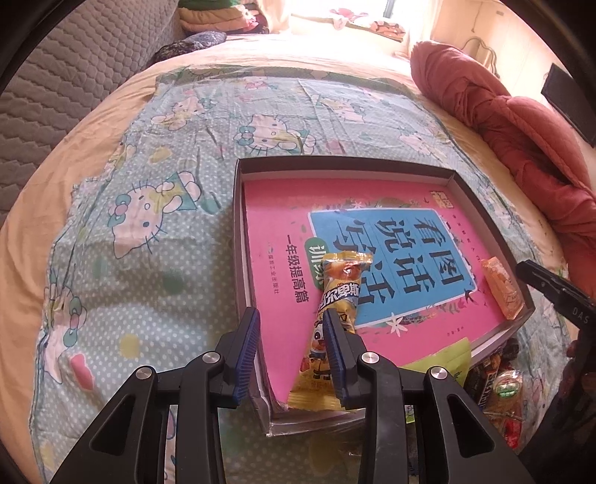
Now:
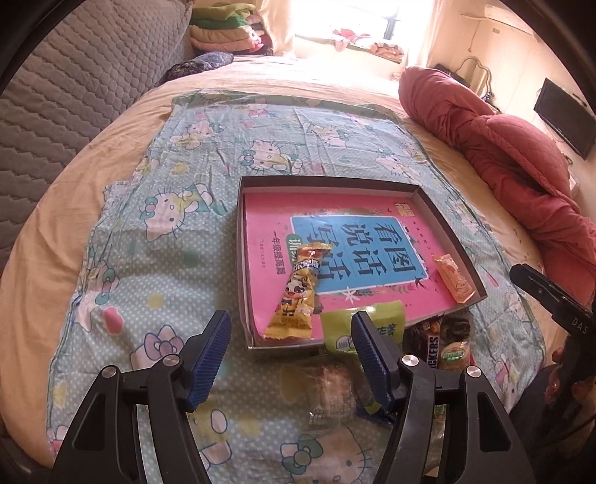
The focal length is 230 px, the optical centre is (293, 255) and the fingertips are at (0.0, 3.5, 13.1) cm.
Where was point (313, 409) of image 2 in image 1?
out of view
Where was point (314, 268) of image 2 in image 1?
[354, 298]
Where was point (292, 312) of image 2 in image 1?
[327, 373]
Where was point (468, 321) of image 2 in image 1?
[517, 340]
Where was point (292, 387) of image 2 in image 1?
[326, 458]
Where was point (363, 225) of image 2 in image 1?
[401, 222]
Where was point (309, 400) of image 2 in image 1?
[348, 471]
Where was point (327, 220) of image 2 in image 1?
[356, 216]
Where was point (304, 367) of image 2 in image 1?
[346, 440]
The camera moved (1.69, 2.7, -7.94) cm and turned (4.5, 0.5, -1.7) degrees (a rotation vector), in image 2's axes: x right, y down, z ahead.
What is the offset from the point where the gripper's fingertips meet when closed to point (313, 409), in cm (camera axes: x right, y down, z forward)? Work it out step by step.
Same point in image 1: out of view, so can't triangulate
Estimated depth: about 14.4 cm
Right of the camera: about 1.5 cm
Down from the camera: about 11.5 cm
From the fingertips = (right, down, depth) - fingertips = (1.5, 11.5, 14.4) - (0.0, 3.5, 13.1) = (1.5, 8.0, 1.3) cm
Between the fingers? no
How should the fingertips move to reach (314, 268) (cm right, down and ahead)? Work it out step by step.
Same point in image 1: (354, 298)
Lens distortion: small
With the camera's turn undone = (354, 298) rotated by (-4.5, -0.5, 1.7) degrees = (351, 319)
Shift in y = 319 - 268 = 51 px
Pixels from centre = 319 - 255 = 64 px
Depth = (focal length * move down - pixels from centre * move ahead) / shift = (230 * 2.7 - 64 * (-7.94)) / 51 = (621 - (-508.16)) / 51 = 1129.16 / 51 = 22.1 cm
Right of the camera = (x - centre x) * depth / focal length = (314 - 293) * 22.1 / 230 = 2.0 cm
Down from the camera = (y - centre y) * depth / focal length = (268 - 255) * 22.1 / 230 = 1.2 cm
From the fingertips = (right, down, depth) - fingertips = (2.0, 1.2, 22.1) - (0.0, 3.5, 13.1) = (2.0, -2.3, 9.0) cm
Between the fingers? no
